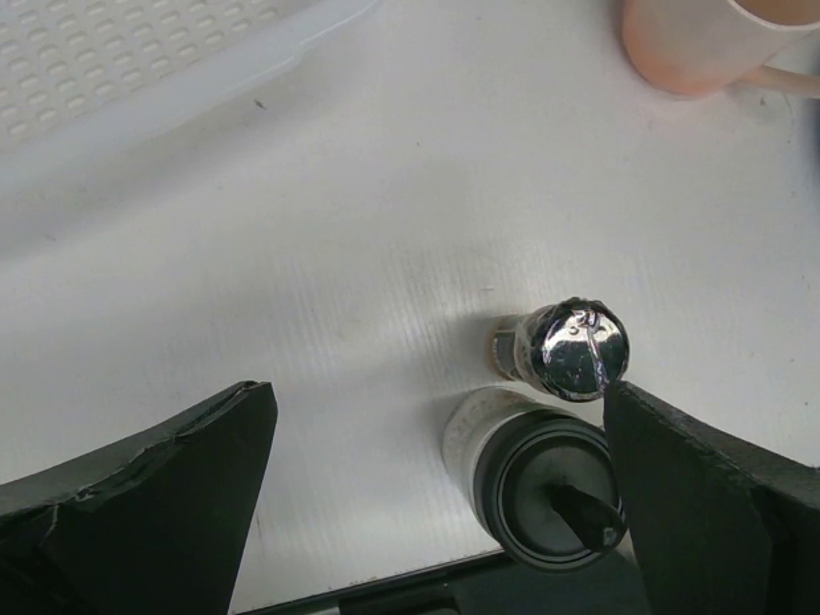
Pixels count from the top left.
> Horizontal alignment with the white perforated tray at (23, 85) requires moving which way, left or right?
left
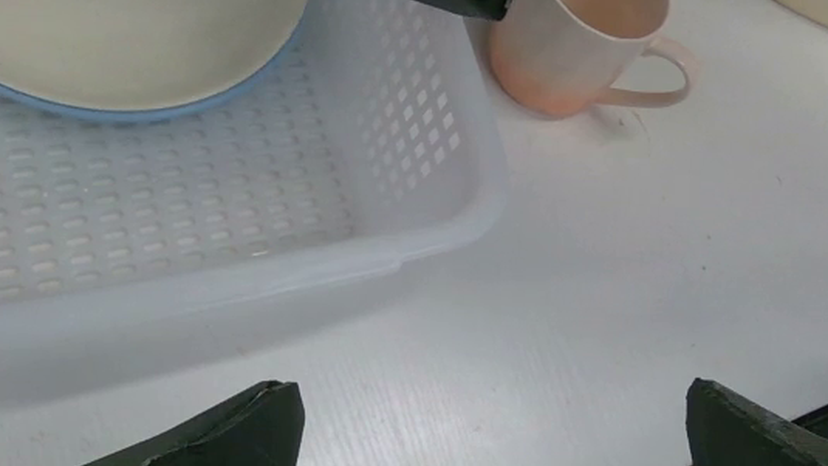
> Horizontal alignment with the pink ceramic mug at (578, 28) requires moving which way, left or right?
right
